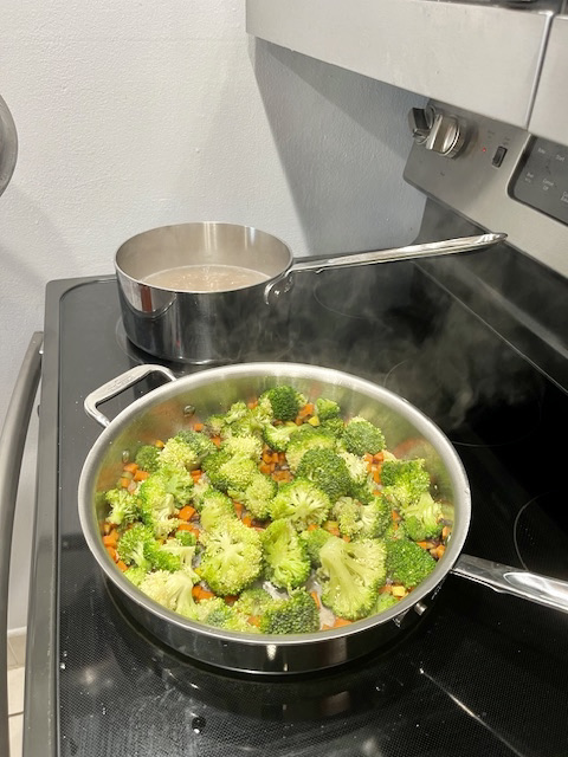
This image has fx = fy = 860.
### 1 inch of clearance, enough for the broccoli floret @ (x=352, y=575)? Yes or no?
no

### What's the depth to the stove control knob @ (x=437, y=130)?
32.3 inches

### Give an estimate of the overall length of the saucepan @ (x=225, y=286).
14.5 inches

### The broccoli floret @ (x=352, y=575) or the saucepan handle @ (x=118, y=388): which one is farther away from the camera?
the saucepan handle

